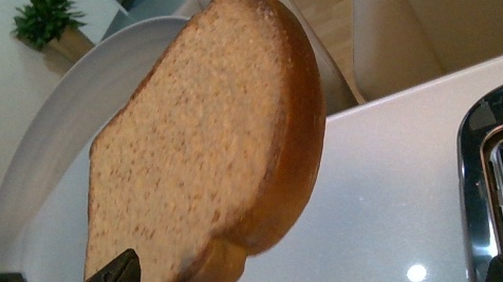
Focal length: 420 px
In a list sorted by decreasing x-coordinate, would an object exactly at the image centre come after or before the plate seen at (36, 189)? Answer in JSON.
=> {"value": "before"}
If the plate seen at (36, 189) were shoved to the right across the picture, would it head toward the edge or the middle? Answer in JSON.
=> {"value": "the middle"}
